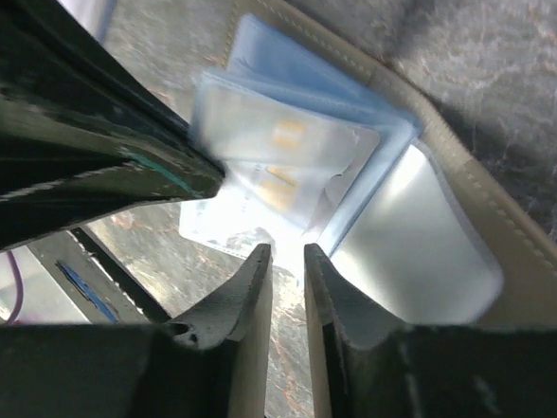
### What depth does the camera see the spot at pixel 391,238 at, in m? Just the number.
0.143

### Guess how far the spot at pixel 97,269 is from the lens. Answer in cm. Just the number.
37.4

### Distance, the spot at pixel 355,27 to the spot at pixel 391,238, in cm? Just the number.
7.1

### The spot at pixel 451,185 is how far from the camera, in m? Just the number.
0.125

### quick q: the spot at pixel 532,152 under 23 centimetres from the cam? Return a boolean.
true

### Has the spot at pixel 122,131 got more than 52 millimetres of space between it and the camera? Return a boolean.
true

